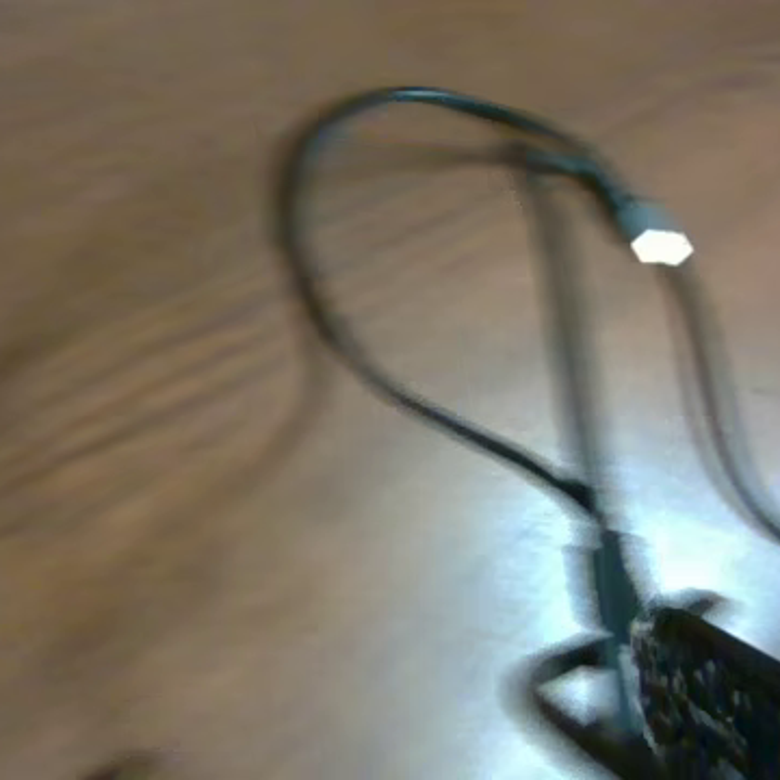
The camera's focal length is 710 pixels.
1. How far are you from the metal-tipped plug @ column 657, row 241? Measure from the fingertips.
Approx. 314 millimeters.
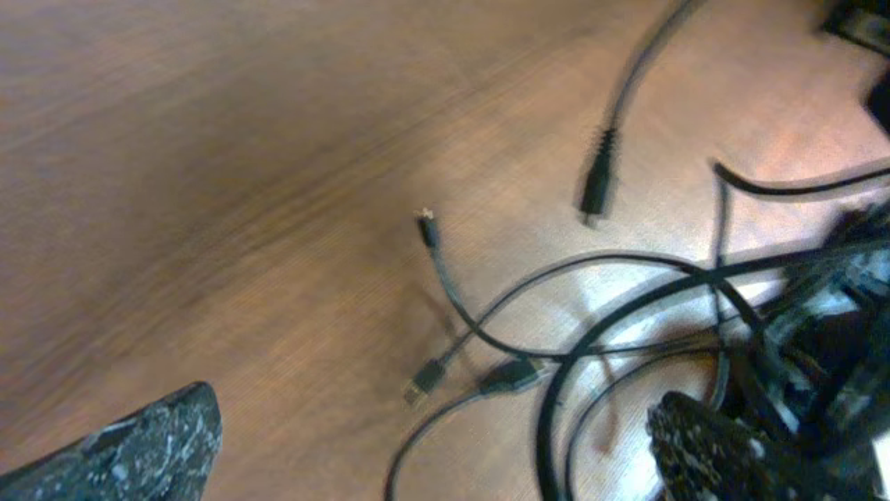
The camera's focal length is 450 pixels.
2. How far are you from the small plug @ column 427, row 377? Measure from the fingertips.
Approx. 225 millimeters.
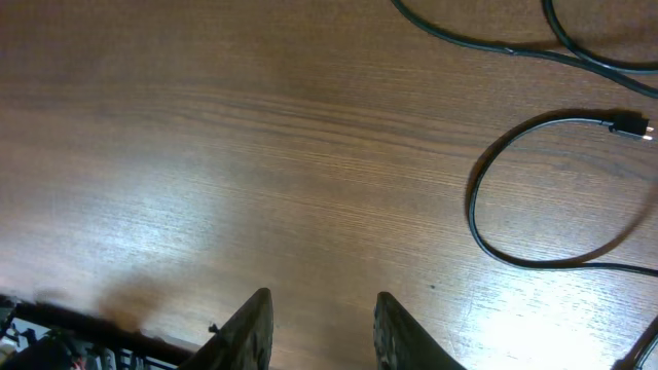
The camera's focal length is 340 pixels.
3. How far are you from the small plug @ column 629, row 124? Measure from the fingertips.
Approx. 293 millimeters.
